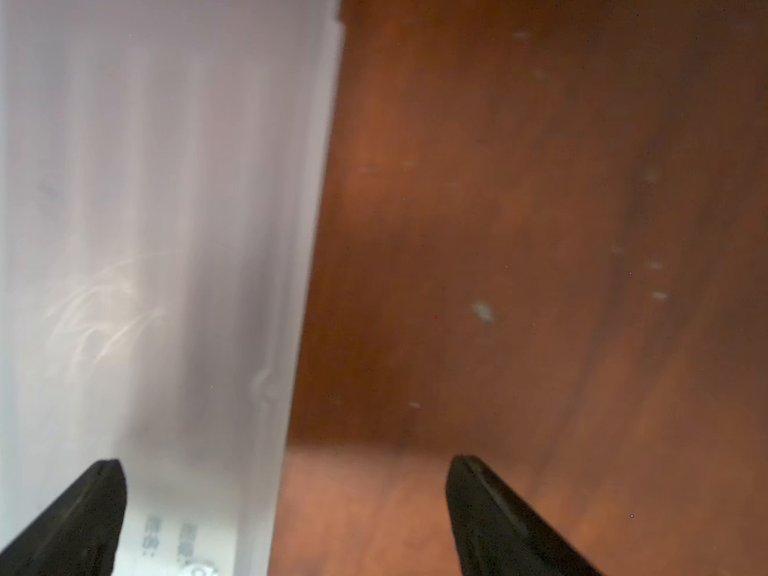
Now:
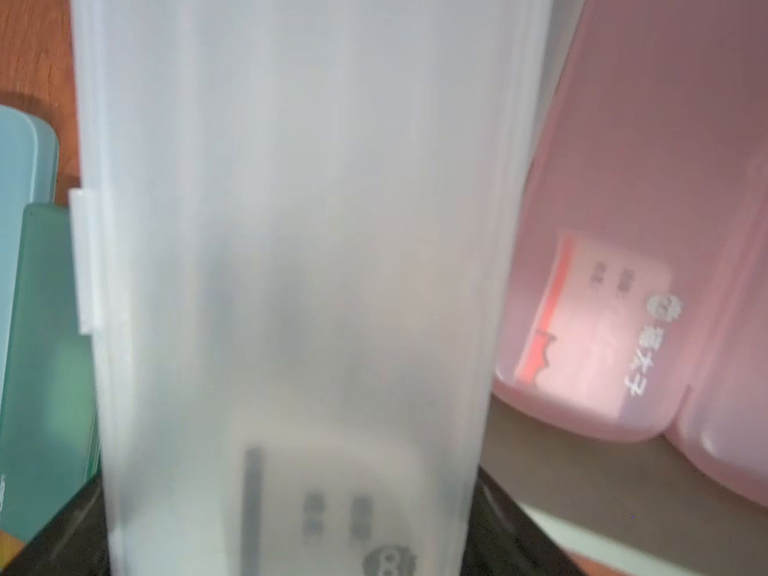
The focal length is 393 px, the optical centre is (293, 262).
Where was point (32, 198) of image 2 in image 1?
out of view
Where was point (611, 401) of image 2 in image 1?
out of view
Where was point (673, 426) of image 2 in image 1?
out of view
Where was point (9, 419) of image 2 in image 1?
out of view
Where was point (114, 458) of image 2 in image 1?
moved
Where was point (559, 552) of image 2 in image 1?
on the gripper
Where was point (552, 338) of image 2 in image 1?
out of view
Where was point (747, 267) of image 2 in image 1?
out of view
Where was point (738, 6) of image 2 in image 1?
out of view
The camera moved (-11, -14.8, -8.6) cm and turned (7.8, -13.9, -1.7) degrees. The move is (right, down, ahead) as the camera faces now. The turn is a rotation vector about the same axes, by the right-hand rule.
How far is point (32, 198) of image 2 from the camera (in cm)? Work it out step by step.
Match in image 1: out of view, so can't triangulate
Depth by eye ≈ 23.5 cm
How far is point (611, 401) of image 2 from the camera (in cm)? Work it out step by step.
Match in image 1: out of view, so can't triangulate
Depth by eye ≈ 15.5 cm
